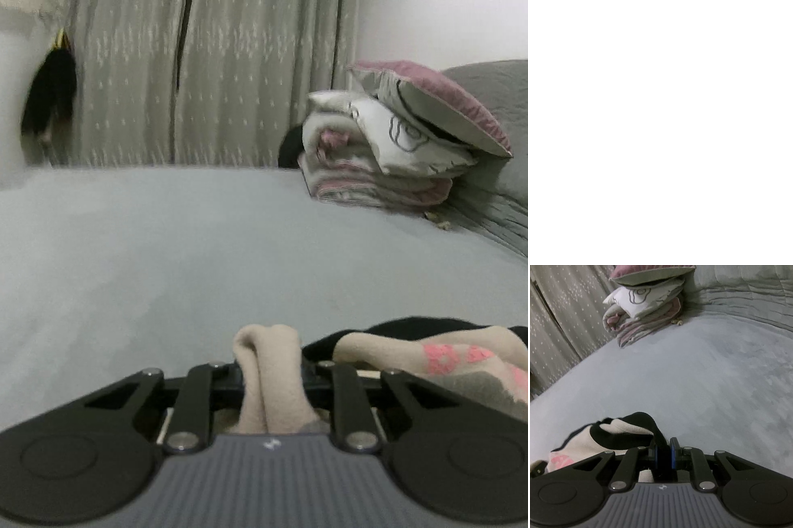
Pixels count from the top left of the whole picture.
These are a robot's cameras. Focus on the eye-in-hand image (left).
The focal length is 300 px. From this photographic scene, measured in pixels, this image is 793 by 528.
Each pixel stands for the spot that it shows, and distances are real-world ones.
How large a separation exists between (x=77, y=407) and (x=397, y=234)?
0.697 meters

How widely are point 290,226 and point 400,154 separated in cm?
42.4

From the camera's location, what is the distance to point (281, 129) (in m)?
2.272

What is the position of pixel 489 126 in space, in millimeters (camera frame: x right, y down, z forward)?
(617, -394, 605)

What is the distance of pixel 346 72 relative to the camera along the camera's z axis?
6.952 ft

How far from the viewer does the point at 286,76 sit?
2.104 m

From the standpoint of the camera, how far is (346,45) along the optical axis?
202.1cm

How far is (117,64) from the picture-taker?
1.876 meters

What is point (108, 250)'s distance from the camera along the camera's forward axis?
44.7cm

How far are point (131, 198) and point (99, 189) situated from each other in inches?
8.12

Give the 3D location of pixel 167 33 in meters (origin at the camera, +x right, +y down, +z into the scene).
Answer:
(-0.785, -1.856, 1.832)

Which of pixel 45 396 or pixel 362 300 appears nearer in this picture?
pixel 45 396

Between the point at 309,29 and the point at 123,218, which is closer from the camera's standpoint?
the point at 123,218

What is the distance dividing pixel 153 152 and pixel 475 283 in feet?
7.831

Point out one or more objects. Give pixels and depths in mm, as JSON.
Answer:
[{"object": "bunched cream-and-black fleece garment", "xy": [447, 365], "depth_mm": 121}]

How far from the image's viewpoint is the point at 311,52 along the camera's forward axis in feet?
6.633

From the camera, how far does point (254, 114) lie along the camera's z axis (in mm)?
2213

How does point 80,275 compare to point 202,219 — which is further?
point 202,219
